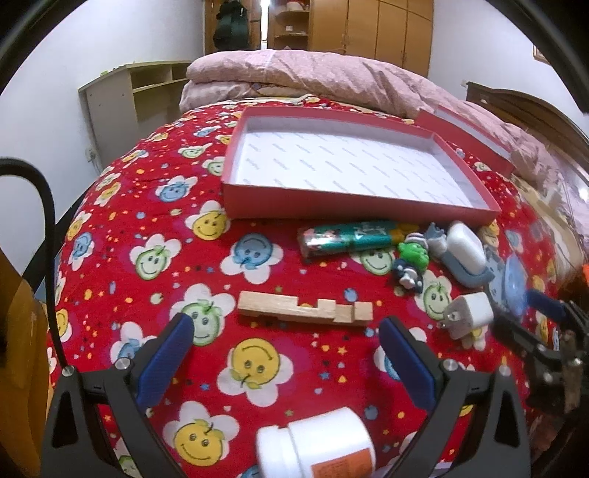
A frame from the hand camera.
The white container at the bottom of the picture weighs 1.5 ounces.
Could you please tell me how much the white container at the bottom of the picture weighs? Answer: The white container weighs 1.5 ounces.
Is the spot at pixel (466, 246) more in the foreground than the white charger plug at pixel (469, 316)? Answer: no
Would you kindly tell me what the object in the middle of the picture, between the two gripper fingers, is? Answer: It is a small, light-coloured piece of wood with a notch in its top edge.
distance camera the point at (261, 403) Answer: 97 millimeters
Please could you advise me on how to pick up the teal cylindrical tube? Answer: Grip it gently across its narrow width near the middle, so that it isn't crushed and doesn't roll away.
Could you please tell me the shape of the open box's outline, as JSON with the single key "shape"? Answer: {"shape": "rectangular"}
